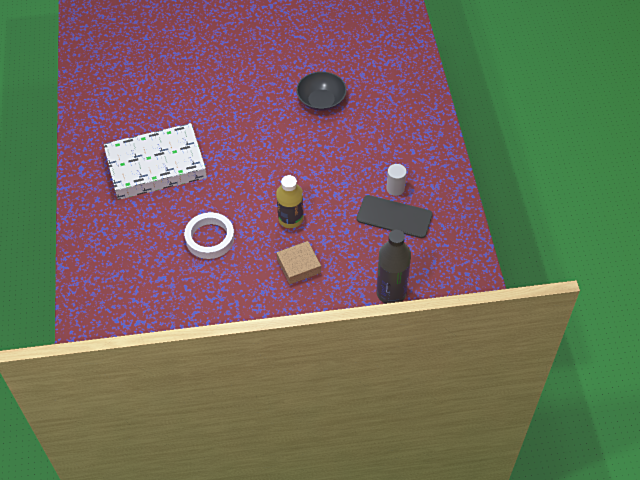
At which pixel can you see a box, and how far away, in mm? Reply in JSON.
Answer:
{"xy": [299, 262], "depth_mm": 2094}

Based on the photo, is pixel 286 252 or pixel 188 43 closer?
pixel 286 252

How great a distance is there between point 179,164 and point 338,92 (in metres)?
0.417

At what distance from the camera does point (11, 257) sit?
287.0cm

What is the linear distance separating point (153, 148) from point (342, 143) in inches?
16.52

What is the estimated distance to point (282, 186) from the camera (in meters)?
2.092

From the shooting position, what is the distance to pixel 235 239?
216.2cm

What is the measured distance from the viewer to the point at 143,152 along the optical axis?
7.399 ft

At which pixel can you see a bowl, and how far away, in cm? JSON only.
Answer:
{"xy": [321, 90], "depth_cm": 239.8}

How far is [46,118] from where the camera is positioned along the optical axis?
3.164m

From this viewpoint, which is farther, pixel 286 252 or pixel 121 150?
pixel 121 150

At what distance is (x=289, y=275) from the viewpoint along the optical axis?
81.74 inches

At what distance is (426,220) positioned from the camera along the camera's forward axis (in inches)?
85.67

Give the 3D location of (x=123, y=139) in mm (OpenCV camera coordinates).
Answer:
(-435, -222, 2277)

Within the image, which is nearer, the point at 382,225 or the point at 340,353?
the point at 340,353

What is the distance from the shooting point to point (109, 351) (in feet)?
5.276

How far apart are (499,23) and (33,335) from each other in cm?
178.7

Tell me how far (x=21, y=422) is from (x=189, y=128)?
891 mm

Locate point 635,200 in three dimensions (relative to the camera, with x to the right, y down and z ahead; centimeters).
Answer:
(91.0, -11.4, 296.7)
